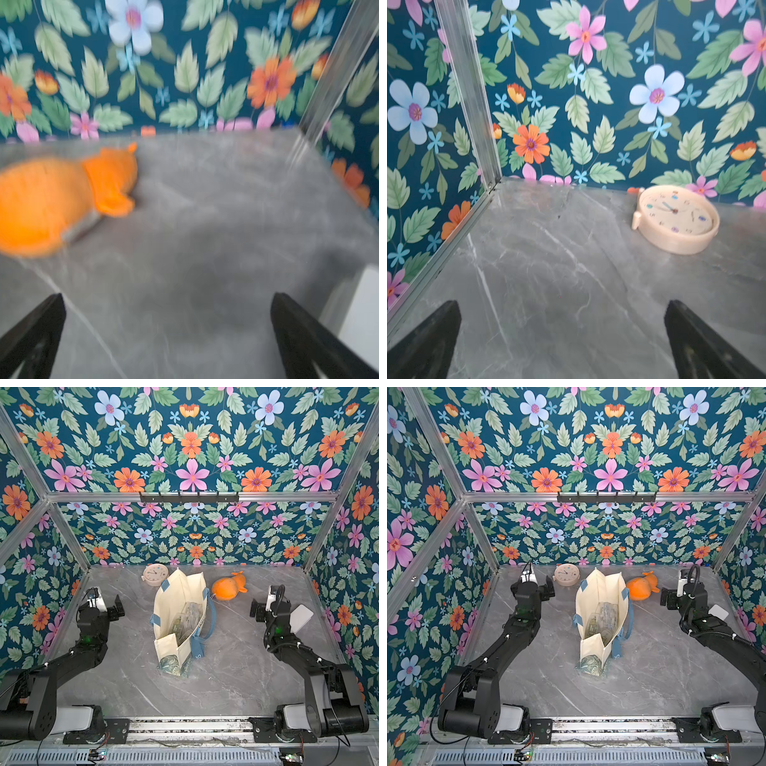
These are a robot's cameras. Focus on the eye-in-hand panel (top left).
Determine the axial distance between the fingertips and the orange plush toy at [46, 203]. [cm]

roughly 10.8 cm

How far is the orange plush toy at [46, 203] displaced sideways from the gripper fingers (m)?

0.108 m to the left

